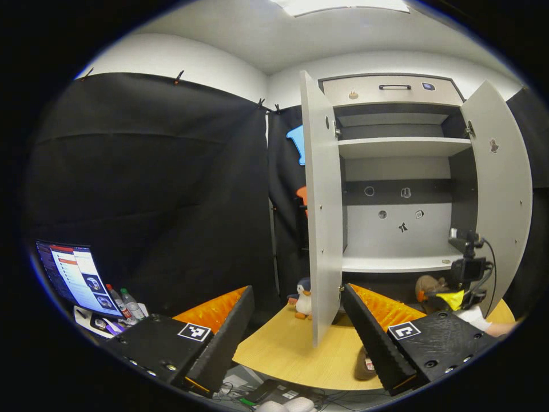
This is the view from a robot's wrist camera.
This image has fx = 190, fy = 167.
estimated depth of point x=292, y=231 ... 109.8 cm
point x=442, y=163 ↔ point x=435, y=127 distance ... 18.1 cm
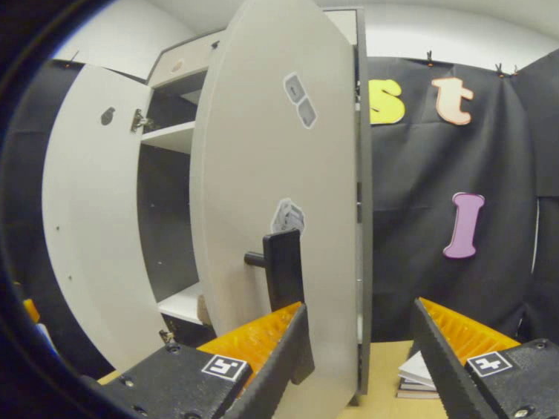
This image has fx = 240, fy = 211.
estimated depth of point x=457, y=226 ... 72.0 cm
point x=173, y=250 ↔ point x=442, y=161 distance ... 100.2 cm
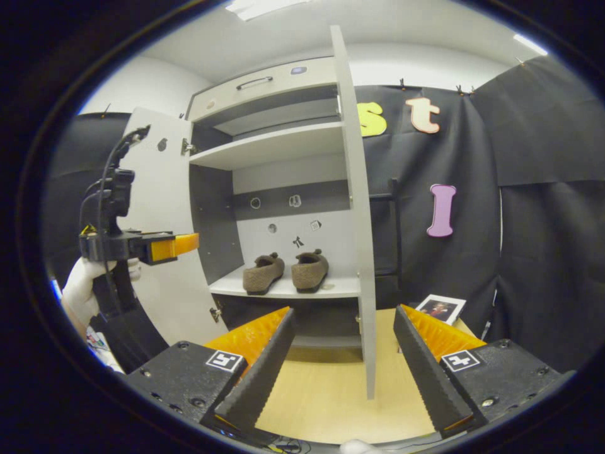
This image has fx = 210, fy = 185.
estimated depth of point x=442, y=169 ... 80.4 cm
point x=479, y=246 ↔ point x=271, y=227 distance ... 105.8 cm
